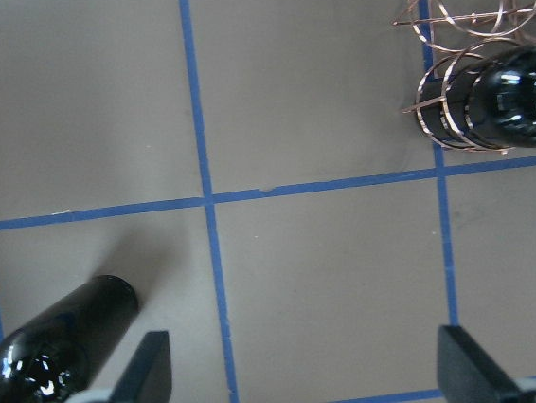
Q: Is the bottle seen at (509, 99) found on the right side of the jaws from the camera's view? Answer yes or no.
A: Yes.
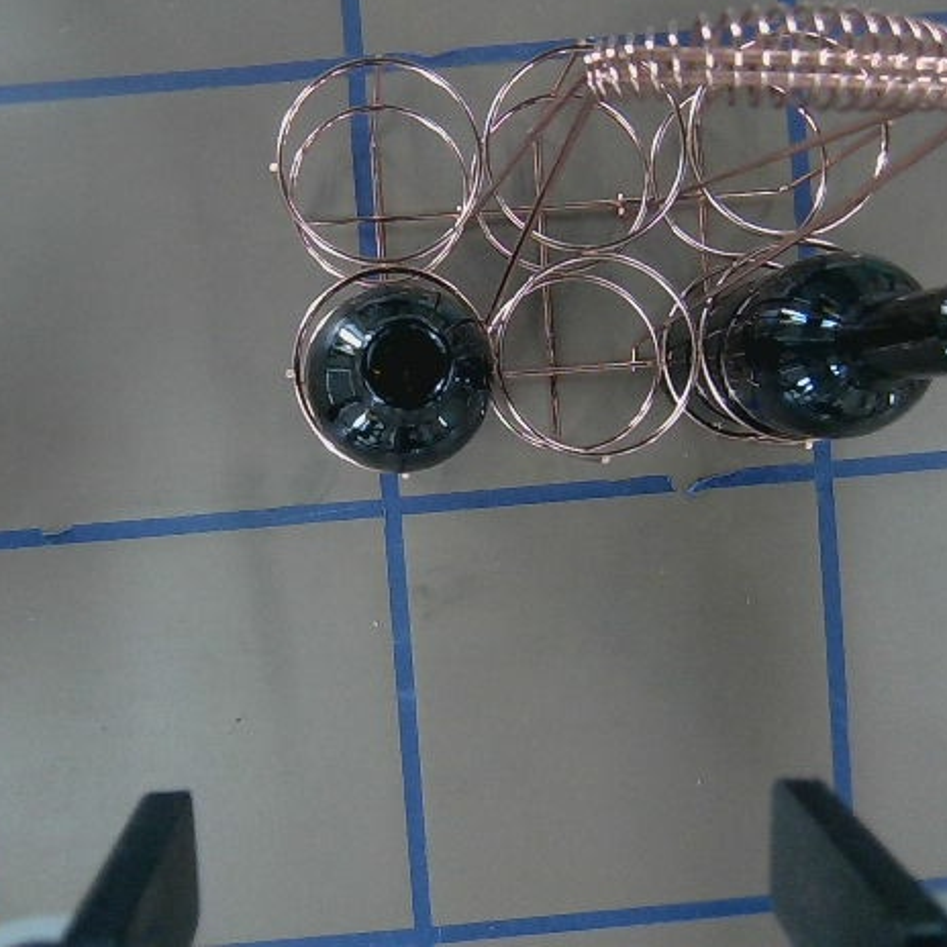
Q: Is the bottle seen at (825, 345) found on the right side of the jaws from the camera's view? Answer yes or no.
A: Yes.
